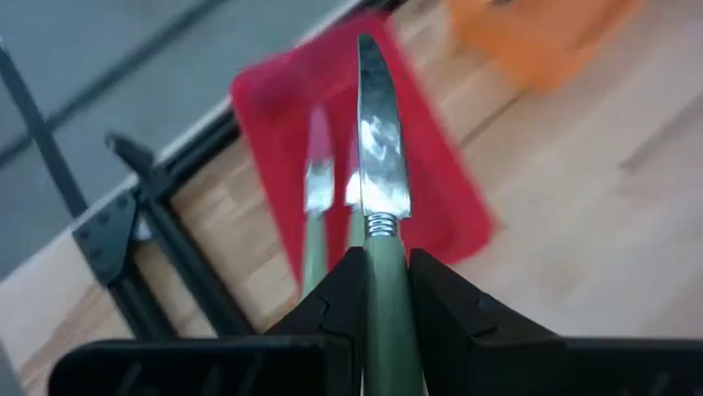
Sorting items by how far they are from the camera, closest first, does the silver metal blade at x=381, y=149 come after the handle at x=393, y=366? yes
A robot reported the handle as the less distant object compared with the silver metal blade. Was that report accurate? yes
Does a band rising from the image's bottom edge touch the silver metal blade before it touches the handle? no
